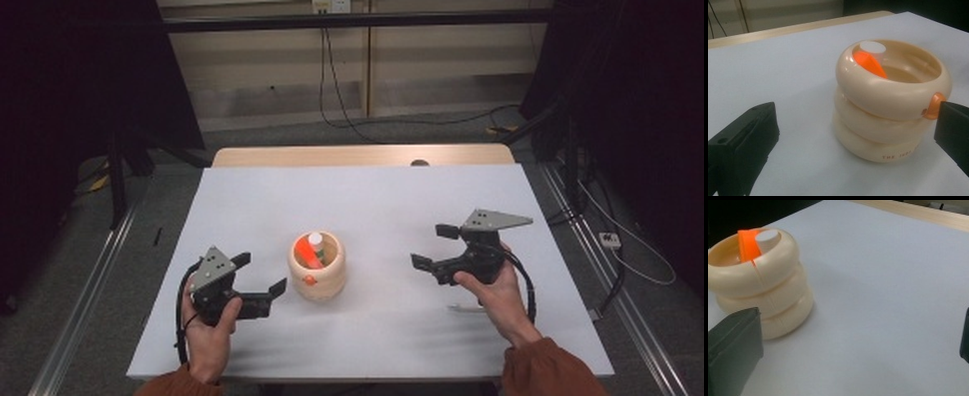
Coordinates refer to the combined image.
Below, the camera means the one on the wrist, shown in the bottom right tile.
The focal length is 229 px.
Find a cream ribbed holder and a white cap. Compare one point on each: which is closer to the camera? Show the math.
Cream ribbed holder: at (756, 281), depth: about 20.5 cm
White cap: at (768, 237), depth: about 23.8 cm
Compare the depths: 20.5 < 23.8
Closer: cream ribbed holder
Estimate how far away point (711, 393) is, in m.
0.06
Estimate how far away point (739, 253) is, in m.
0.27
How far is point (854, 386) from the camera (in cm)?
20.4
